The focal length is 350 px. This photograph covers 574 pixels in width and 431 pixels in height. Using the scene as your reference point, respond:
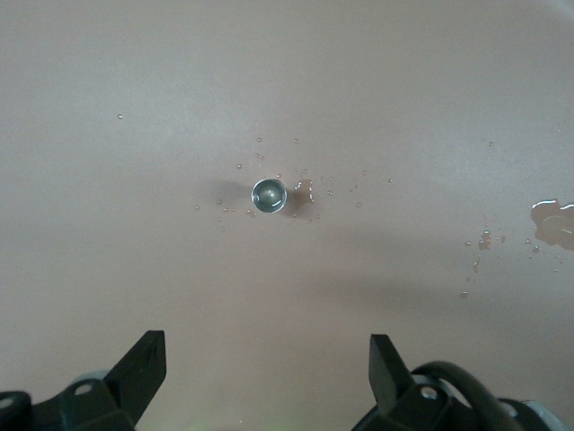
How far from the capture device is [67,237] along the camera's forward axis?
1.990ft

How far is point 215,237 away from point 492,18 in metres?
0.583

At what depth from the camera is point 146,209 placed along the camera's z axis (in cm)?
60.0

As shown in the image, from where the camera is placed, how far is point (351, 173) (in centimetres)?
59.3

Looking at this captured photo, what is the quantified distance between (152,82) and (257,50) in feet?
0.598

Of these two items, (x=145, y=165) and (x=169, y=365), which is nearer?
(x=145, y=165)

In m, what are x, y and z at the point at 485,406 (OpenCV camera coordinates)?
(0.056, 0.053, 0.098)

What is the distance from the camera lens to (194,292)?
62.2 centimetres

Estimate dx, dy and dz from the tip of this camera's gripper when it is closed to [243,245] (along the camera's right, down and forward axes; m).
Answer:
(-0.071, -0.016, 0.446)

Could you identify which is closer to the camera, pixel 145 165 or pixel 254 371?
pixel 145 165

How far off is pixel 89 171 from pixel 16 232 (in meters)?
0.172

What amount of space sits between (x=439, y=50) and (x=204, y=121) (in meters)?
0.404

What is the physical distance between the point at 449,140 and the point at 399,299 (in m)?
0.289

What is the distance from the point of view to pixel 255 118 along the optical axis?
22.82 inches

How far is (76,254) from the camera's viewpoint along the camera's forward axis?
61.1 centimetres

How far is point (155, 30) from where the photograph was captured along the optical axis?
56.0cm

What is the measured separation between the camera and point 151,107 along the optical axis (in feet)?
1.892

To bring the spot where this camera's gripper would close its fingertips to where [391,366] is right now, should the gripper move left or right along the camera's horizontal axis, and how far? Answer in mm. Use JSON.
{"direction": "right", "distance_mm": 47}

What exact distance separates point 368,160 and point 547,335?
1.528 feet

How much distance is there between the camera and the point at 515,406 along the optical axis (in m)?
0.110

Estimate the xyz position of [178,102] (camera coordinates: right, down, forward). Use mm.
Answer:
(-186, -194, 576)

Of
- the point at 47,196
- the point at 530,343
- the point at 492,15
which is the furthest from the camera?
the point at 530,343

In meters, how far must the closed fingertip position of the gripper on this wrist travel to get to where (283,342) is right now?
0.498

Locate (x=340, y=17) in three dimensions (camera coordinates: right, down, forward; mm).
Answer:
(82, -326, 558)

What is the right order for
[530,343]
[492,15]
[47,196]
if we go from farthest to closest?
[530,343] → [47,196] → [492,15]

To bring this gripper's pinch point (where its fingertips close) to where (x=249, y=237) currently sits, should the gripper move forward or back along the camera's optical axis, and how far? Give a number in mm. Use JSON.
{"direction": "forward", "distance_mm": 444}

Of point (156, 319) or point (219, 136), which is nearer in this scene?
point (219, 136)
